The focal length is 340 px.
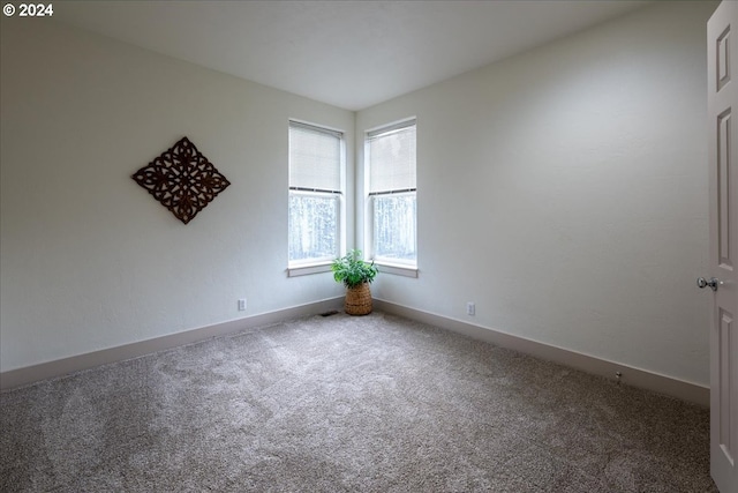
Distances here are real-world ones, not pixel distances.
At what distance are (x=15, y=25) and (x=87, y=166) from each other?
1.02 m

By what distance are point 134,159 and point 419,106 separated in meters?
2.93

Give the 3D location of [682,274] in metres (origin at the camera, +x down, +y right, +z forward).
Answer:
(0.19, 2.14, 2.30)

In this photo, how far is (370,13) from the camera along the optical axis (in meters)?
2.48

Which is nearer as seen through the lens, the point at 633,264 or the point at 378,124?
the point at 633,264

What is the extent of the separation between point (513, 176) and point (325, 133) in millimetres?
2472

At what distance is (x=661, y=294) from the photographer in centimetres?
238

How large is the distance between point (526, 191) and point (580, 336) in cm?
131

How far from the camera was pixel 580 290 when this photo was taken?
2764 millimetres

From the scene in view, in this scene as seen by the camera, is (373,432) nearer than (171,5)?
Yes

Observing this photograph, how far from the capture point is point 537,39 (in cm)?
282

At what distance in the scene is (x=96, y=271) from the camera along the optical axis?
282 cm

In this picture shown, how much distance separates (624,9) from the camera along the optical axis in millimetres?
2420

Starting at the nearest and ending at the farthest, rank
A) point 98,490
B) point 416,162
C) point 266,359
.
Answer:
point 98,490 < point 266,359 < point 416,162

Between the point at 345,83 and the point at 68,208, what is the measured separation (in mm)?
2793

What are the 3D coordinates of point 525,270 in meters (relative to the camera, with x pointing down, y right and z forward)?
(0.22, 1.43, 3.10)

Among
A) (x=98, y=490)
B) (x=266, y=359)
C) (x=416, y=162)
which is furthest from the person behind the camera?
(x=416, y=162)

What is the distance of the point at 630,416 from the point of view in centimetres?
211

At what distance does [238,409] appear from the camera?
2.20 meters

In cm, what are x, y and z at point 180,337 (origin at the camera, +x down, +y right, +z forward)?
(88, -183, 327)

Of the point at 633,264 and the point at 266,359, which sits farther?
the point at 266,359

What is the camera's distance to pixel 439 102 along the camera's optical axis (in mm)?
3697

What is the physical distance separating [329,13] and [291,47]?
0.61 meters
